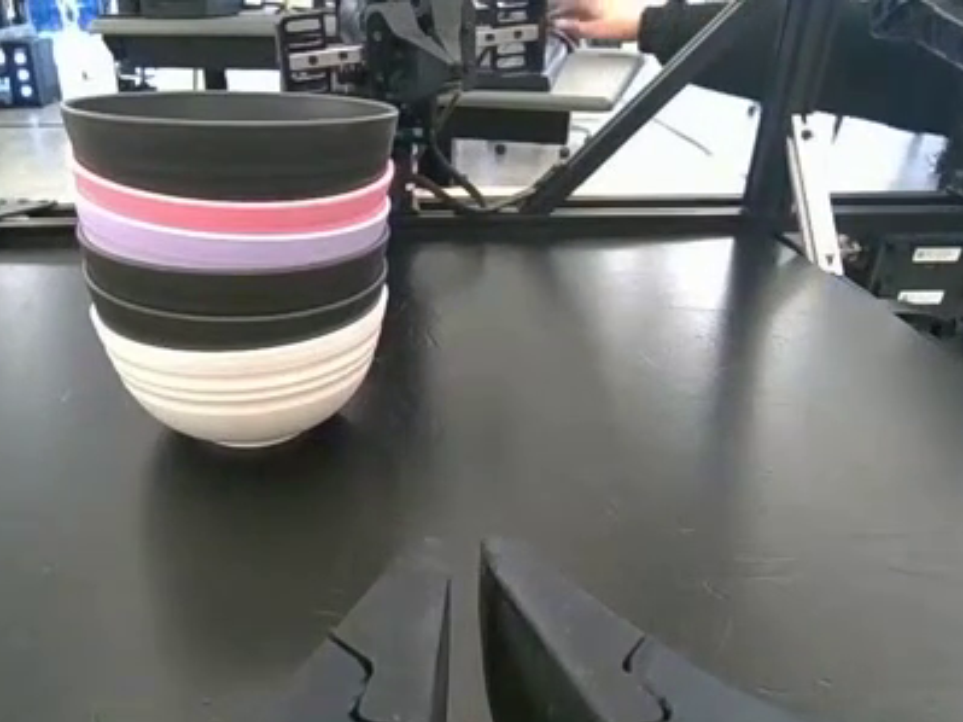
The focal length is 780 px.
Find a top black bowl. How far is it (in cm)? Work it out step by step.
Position in the image: (179, 143)
Edges: (73, 146), (389, 146)
Span in pixels = 389 - 73 = 316 px
Real span ~ 13.0 cm
Distance = focal length * real span / span in pixels = 780 * 13.0 / 316 = 32.1 cm
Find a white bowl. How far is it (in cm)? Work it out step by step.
Position in the image: (237, 397)
Edges: (123, 381), (369, 367)
Span in pixels = sqrt((369 - 123)**2 + (381 - 367)**2) = 246 px
Real span ~ 11.6 cm
Distance = focal length * real span / span in pixels = 780 * 11.6 / 246 = 36.8 cm
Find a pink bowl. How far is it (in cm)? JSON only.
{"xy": [206, 216], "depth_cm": 31.1}
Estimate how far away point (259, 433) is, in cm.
36.6
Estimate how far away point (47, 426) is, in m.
0.434
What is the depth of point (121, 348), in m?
0.354
